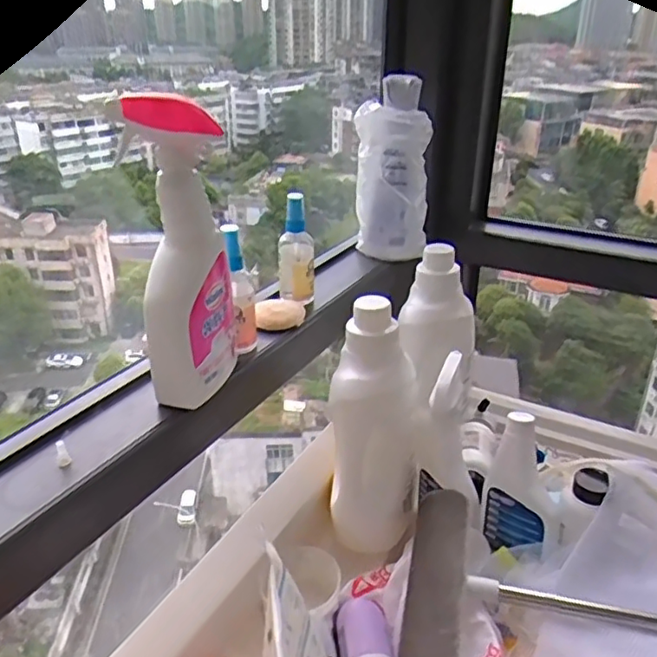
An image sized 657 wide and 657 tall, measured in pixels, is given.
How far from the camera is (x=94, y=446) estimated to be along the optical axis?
512mm

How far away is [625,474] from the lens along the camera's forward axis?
65.0 cm

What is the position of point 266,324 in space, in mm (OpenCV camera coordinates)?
(-69, -4, 695)

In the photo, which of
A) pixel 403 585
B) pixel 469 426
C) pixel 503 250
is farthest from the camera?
pixel 503 250

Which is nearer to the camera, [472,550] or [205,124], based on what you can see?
[205,124]

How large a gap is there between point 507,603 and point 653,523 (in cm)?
24.0

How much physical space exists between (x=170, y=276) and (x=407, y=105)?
0.463m

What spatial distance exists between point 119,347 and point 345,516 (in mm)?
308

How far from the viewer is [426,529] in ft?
2.136

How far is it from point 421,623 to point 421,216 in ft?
1.804

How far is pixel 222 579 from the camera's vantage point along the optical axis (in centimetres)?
61.6

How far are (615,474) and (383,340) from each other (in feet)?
0.921

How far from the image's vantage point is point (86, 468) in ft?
1.616

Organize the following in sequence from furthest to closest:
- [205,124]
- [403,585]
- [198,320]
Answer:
1. [403,585]
2. [198,320]
3. [205,124]

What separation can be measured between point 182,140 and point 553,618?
538 mm

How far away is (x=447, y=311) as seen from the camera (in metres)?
0.850

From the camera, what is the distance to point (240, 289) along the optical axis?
64.6 centimetres

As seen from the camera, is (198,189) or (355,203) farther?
(355,203)

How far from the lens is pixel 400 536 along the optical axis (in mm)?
724

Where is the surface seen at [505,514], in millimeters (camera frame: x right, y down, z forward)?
(196, 206, 686)

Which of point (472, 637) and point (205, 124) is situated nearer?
point (205, 124)

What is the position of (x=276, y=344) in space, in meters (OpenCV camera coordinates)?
(-0.059, 0.018, 0.705)

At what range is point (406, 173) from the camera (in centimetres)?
86.2
